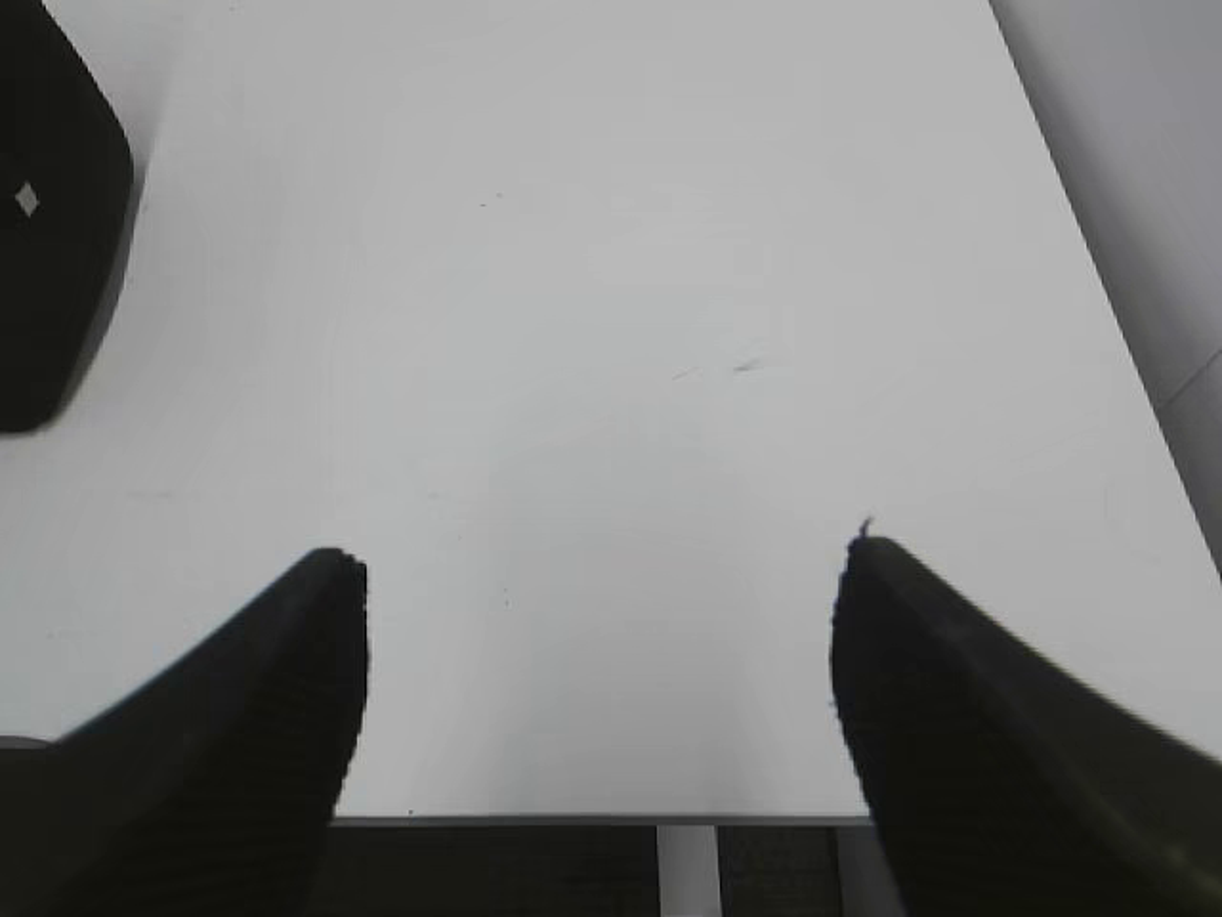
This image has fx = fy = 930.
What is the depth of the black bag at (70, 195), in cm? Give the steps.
True size ≈ 14.9 cm
Edge pixels: (70, 42), (70, 402)
Size in the image = 402 - 42 = 360 px
Depth = focal length × true size / size in the image = 930 × 14.9 / 360 = 38.5 cm
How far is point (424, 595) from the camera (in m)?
0.34
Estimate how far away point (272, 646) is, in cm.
9.2
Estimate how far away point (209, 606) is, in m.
0.34
